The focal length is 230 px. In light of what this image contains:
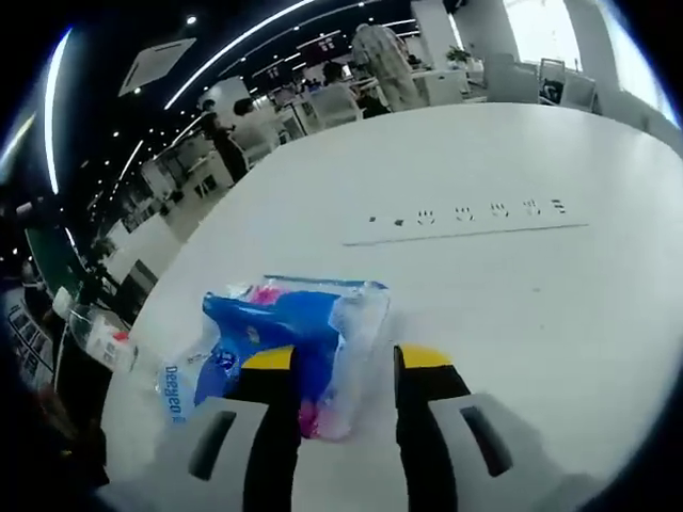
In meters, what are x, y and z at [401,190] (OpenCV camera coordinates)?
(0.074, -0.082, 0.283)

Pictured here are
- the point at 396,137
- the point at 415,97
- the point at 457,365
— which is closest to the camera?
the point at 457,365

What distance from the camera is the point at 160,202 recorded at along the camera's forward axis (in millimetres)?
3575

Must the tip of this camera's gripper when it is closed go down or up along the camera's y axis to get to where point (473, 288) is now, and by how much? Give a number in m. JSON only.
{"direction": "up", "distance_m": 0.027}

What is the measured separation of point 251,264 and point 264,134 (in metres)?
2.510

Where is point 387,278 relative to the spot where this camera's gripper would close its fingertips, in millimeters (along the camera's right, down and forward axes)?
(25, -33, 66)

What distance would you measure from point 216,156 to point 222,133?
774 millimetres

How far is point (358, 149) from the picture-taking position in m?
0.451

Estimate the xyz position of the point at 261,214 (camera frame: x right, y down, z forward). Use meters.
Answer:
(-0.150, -0.068, 0.380)

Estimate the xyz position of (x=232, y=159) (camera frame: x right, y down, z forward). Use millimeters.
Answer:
(-1716, -1411, 2891)

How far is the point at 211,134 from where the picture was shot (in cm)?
255.9

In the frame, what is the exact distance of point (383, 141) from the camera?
445mm

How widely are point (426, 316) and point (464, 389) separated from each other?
9.2 centimetres

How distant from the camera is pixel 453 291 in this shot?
0.528 feet

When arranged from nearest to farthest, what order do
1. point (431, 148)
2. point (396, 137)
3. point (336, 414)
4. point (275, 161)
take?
point (336, 414), point (431, 148), point (396, 137), point (275, 161)

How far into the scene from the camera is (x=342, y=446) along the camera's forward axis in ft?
0.347

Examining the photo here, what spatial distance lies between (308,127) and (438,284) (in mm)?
3552

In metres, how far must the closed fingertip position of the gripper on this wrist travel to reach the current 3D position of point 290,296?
0.053

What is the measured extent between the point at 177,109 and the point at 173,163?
136.7 cm

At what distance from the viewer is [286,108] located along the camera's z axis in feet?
9.025

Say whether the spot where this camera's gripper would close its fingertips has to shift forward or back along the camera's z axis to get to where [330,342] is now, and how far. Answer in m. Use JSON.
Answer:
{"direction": "back", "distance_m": 0.025}

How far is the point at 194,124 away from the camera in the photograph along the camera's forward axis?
3579 millimetres

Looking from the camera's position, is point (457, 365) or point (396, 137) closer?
point (457, 365)

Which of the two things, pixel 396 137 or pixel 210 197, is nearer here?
pixel 396 137

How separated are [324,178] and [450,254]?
28.1 centimetres

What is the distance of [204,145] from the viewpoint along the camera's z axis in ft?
12.803

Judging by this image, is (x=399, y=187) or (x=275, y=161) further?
(x=275, y=161)
